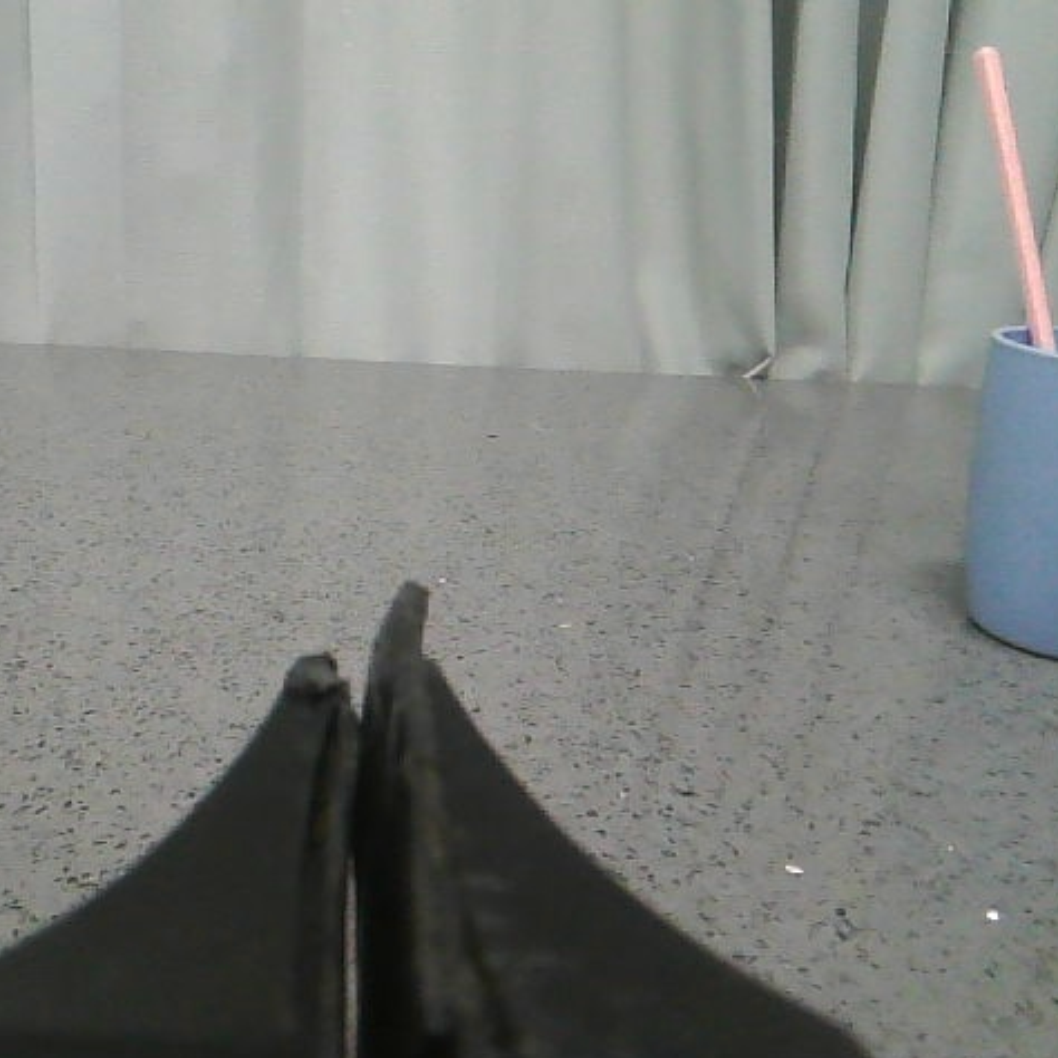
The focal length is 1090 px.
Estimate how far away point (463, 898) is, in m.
0.07
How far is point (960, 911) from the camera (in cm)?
25.6
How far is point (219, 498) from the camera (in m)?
0.50
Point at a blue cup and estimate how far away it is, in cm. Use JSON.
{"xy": [1027, 534], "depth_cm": 37.3}
